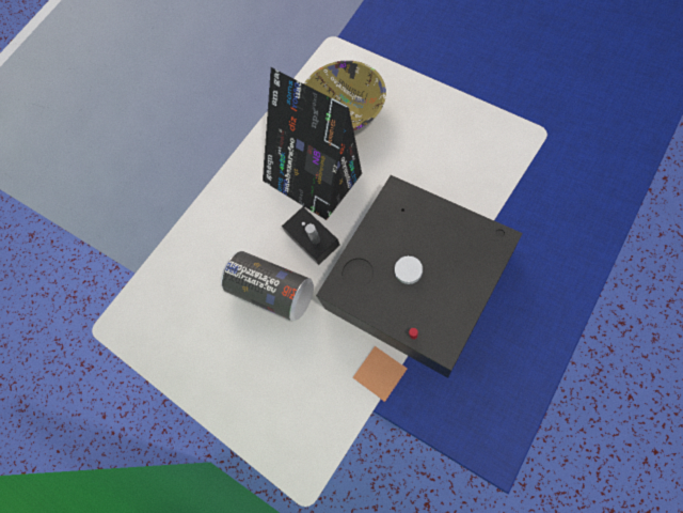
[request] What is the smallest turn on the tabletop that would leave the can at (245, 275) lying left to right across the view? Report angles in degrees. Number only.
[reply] 25
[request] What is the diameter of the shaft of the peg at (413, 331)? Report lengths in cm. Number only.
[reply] 1.0
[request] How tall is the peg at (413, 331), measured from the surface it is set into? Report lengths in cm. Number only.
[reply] 1.9
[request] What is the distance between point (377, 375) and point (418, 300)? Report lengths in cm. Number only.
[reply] 12.5
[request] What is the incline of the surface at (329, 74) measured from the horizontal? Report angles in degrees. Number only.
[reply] 50
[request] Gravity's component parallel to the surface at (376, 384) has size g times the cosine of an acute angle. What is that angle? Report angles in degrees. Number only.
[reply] 90
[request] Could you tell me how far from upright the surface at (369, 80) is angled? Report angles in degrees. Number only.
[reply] 41
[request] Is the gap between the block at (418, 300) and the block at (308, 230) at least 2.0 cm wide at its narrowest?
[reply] yes
